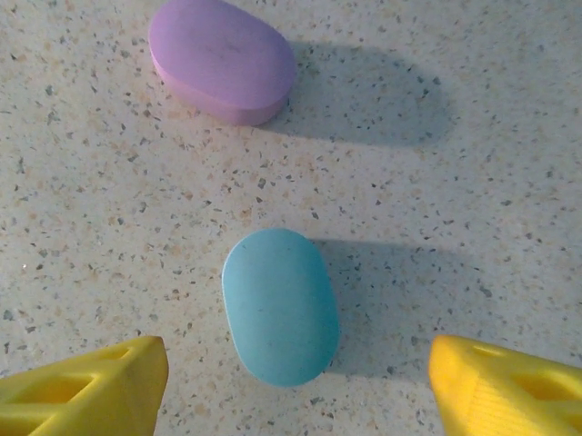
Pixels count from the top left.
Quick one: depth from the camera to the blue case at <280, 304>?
0.130 m
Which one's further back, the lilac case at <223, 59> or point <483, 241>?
point <483, 241>
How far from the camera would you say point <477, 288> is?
0.172 m
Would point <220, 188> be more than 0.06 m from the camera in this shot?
yes
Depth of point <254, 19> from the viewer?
0.143 m
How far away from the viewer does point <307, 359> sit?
0.129 m
